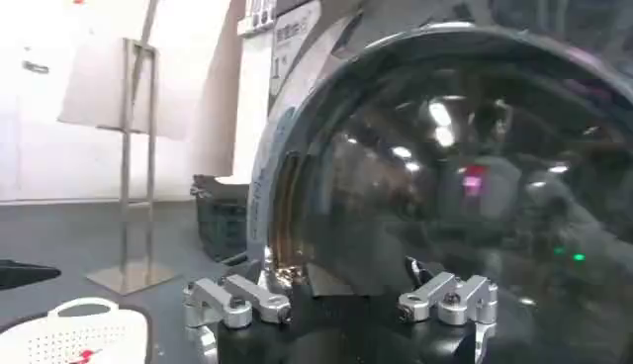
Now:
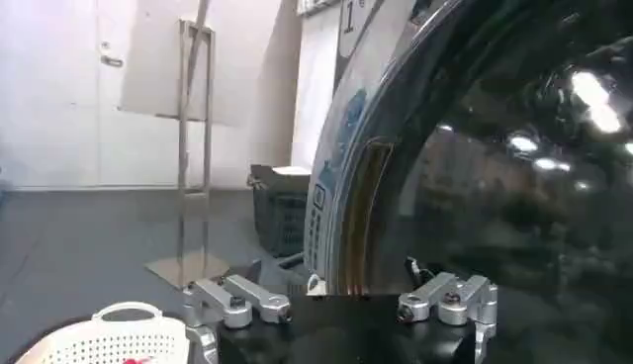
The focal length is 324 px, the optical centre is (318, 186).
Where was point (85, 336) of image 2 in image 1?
[41, 332]
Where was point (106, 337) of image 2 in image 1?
[62, 332]
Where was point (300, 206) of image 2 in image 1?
[240, 212]
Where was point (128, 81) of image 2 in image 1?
[70, 94]
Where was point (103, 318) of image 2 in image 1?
[59, 313]
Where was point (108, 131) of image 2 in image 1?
[32, 141]
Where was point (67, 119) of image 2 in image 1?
out of view
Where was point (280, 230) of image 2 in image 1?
[224, 236]
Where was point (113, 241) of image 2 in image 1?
[46, 256]
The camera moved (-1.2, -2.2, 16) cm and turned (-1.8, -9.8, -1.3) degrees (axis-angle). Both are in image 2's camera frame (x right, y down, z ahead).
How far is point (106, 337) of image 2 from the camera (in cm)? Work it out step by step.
Match in image 1: (62, 332)
Lens distortion: small
Corrected for the turn = (62, 332) rotated by (1.8, 9.8, 1.3) degrees = (142, 301)
Parallax in x = 142 - 106 = 36 px
Pixels from centre = 142 - 318 = -176 px
Depth = (focal length * move right - pixels from centre * move ahead) / parallax = (324 * (-1.2) - (-176) * 16) / 36 = (-388.8 - (-2816)) / 36 = 2427.2 / 36 = 67.4 cm
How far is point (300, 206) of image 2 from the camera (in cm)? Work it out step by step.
Match in image 1: (240, 212)
Lens distortion: small
Corrected for the turn = (240, 212) rotated by (1.8, 9.8, 1.3) degrees = (297, 200)
Parallax in y = 200 - 206 = -6 px, too small to triangulate
Estimated depth ~ 165.7 cm
